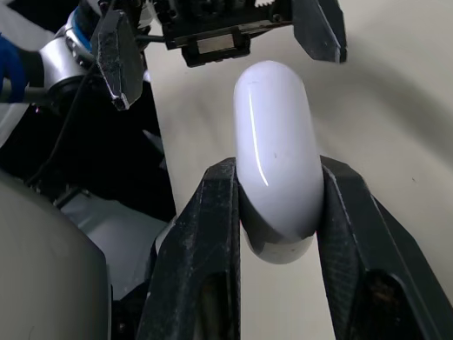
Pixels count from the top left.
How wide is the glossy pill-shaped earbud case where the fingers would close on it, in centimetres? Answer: 1.9
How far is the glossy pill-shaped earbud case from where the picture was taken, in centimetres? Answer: 7.5
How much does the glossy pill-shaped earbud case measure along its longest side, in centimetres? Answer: 5.3
